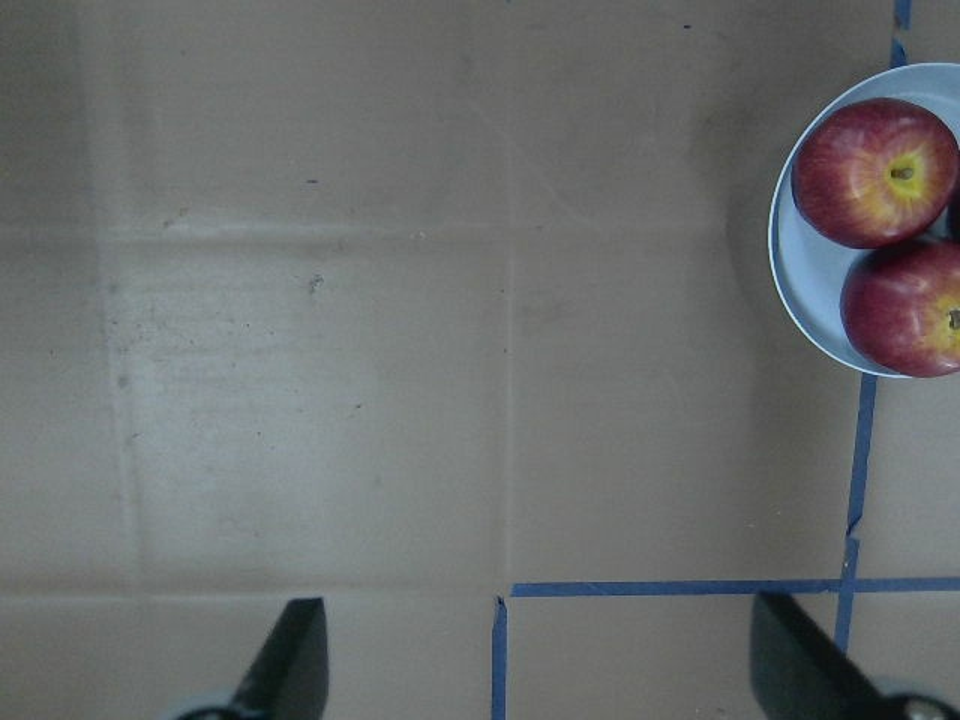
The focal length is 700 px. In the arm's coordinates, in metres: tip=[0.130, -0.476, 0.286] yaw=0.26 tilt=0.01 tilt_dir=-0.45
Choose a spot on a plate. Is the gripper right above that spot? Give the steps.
Plate: at (807, 263)
Going straight down, the gripper lands at: (498, 395)
Gap right in the picture: about 0.191 m
Gap up in the picture: about 0.081 m
Picture right, in the arm's axes = (cos(yaw), sin(yaw)) = (cos(0.26), sin(0.26)) = (0.966, 0.257)
Picture up, in the arm's axes = (-sin(yaw), cos(yaw)) = (-0.257, 0.966)
Move = gap right * picture right + gap up * picture up = 0.191 * (0.966, 0.257) + 0.081 * (-0.257, 0.966) = (0.164, 0.127) m
Goal = tip + move = (0.130, -0.476) + (0.164, 0.127) = (0.294, -0.349) m
Distance to move = sqrt(0.164^2 + 0.127^2) = 0.207 m
Lined up (within 0.02 m)? 0.207 >= 0.02, so no
